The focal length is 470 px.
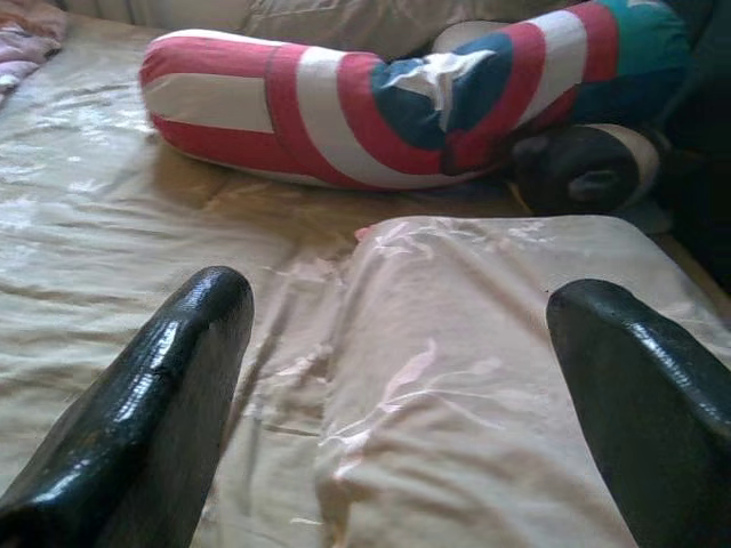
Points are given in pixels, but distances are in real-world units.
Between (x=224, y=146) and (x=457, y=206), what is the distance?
384mm

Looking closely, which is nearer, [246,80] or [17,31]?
[246,80]

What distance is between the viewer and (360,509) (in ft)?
1.03

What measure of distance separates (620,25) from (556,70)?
0.378ft

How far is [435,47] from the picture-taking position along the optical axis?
109.0cm

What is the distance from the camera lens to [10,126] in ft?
2.60

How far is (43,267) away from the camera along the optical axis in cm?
56.0

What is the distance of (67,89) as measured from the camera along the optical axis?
3.055 ft

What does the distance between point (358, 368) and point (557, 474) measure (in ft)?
0.62

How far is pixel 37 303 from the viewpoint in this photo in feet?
1.69

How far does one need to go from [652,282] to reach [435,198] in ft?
1.22

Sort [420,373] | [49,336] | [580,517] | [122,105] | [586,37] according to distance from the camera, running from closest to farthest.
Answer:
[580,517], [420,373], [49,336], [586,37], [122,105]

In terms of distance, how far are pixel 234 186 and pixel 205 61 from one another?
0.19 meters

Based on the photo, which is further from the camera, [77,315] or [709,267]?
[709,267]

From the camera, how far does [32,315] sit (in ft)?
1.65

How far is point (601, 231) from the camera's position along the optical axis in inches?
21.76

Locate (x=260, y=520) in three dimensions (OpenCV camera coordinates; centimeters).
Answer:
(-8.8, 20.1, 37.3)

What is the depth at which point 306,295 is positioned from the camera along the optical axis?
0.59 meters

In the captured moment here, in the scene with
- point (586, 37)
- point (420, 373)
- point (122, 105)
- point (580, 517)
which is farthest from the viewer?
point (122, 105)

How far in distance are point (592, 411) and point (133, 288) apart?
0.57 meters

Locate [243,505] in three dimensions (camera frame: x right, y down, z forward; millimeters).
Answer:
(-104, 193, 381)

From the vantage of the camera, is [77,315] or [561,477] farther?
[77,315]

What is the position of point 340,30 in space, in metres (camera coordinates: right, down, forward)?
(-0.070, -0.609, 1.136)
